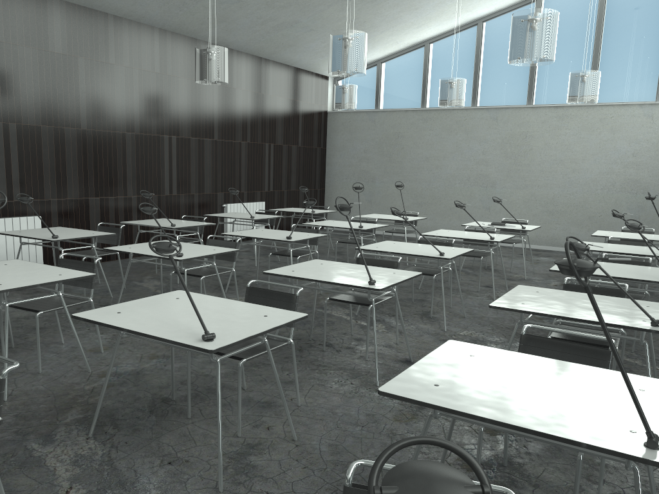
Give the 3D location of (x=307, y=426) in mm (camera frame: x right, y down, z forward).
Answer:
(-116, 969, 3076)

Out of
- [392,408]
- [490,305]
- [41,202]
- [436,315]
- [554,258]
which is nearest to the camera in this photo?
[490,305]

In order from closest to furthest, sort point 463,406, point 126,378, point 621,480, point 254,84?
1. point 463,406
2. point 621,480
3. point 126,378
4. point 254,84

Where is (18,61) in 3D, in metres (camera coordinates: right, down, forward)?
(-3.54, -2.11, 6.49)

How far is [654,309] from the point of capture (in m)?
3.15

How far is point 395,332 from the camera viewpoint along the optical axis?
4855 mm

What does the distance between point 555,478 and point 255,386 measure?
70.9 inches

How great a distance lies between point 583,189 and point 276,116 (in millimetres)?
5629

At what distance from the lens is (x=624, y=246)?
19.1 ft

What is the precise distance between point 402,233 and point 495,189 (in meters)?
2.78

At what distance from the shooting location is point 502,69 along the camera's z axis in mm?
10559

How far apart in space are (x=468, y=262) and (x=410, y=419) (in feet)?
18.8

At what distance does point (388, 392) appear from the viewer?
1.89 meters

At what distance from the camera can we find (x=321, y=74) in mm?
11907

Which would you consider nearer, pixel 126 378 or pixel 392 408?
pixel 392 408

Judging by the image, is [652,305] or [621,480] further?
[652,305]

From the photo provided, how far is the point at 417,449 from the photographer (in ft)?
6.66

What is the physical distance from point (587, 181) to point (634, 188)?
28.6 inches

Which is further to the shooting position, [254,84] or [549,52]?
[254,84]

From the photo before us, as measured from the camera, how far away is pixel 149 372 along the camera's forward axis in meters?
3.79

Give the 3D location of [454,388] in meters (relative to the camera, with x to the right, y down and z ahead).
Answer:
(0.42, 0.48, 1.94)

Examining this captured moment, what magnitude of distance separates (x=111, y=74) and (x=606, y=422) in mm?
7485

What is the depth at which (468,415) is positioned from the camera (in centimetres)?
175
